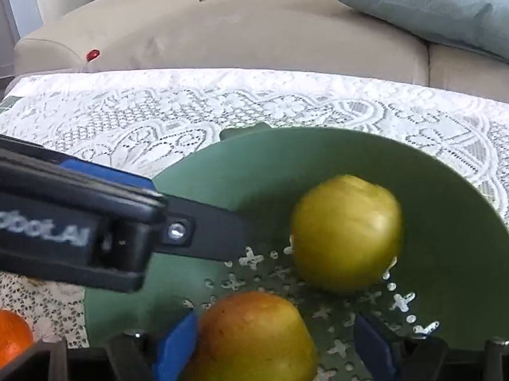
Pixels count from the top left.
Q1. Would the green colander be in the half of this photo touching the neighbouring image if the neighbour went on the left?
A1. no

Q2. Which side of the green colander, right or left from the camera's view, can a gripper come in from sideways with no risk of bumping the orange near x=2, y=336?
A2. right

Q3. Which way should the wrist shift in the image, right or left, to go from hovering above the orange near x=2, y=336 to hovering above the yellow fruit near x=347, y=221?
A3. right

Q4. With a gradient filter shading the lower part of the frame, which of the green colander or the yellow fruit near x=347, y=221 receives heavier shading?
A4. the green colander

